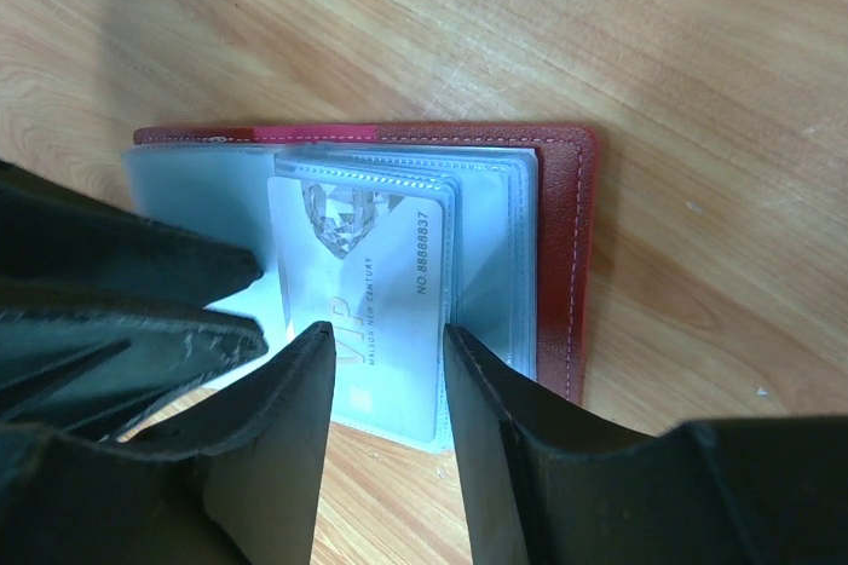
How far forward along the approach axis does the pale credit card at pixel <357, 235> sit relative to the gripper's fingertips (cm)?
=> 1.9 cm
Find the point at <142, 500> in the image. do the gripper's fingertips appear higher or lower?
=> higher
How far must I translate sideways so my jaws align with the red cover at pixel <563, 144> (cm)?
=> right: 4.5 cm
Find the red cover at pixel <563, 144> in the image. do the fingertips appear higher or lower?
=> lower
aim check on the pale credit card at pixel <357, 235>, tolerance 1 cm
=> no
